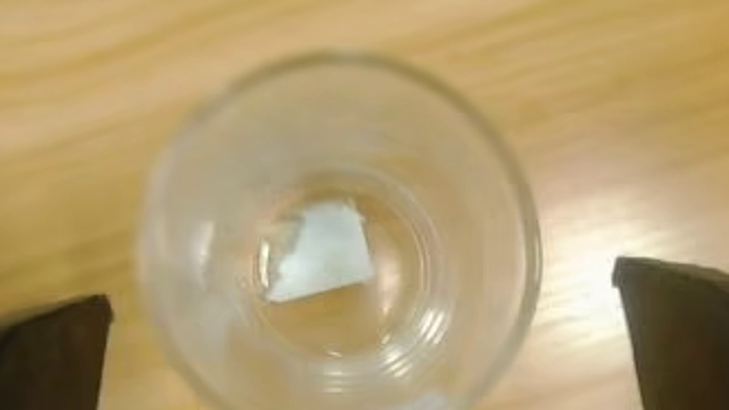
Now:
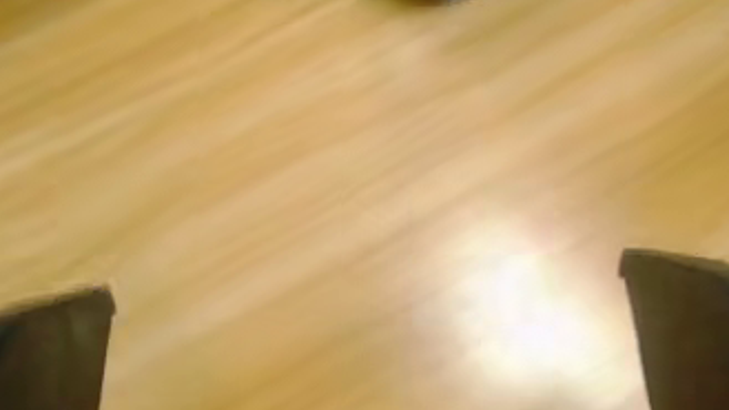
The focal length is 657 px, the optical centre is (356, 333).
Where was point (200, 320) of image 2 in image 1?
[233, 67]
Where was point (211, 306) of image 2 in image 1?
[251, 52]
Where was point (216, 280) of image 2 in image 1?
[265, 17]
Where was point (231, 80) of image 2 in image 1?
out of view
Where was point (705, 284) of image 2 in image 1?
on the gripper
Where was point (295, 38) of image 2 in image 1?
out of view
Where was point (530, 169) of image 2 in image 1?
out of view
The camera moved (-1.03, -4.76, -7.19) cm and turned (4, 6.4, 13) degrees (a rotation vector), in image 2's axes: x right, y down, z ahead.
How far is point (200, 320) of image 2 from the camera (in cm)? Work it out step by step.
In image 1: (233, 67)
Lens distortion: small
Corrected for the turn = (233, 67) rotated by (-4, -6.4, -13) degrees = (107, 154)
Shift in y = 154 - 320 = -166 px
Pixels from centre = 154 - 333 = -179 px
Depth = (focal length × move down - pixels from centre × move ahead) / shift = (657 × (-4.76) - (-179) × (-7.19)) / (-166) = (-3127.32 - 1287.01) / (-166) = -4414.33 / (-166) = 26.6 cm
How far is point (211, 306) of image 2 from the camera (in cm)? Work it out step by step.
In image 1: (251, 52)
Lens distortion: small
Corrected for the turn = (251, 52) rotated by (-4, -6.4, -13) degrees = (122, 136)
Shift in y = 136 - 306 = -170 px
Pixels from centre = 136 - 333 = -197 px
Depth = (focal length × move down - pixels from centre × move ahead) / shift = (657 × (-4.76) - (-197) × (-7.19)) / (-170) = (-3127.32 - 1416.43) / (-170) = -4543.75 / (-170) = 26.7 cm
